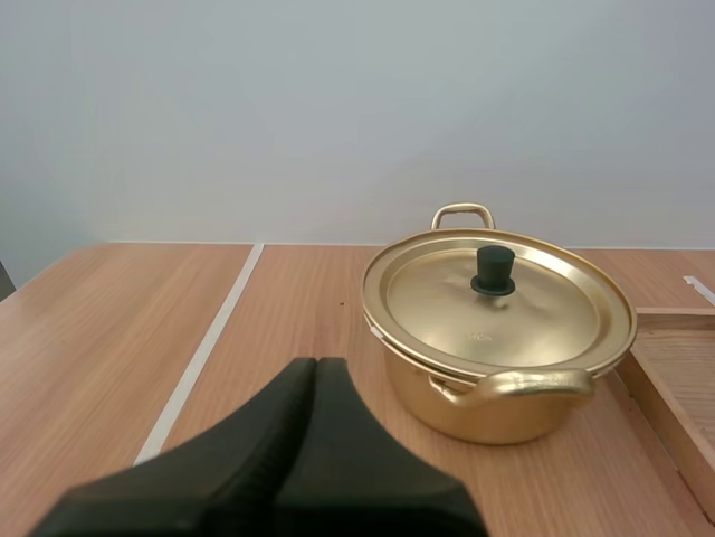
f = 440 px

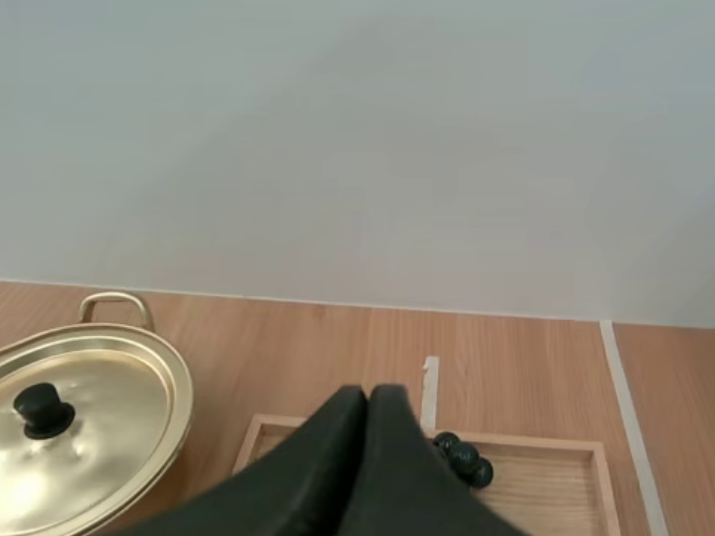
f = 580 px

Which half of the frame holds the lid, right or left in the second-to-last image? Right
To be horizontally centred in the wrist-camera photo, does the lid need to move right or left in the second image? Right
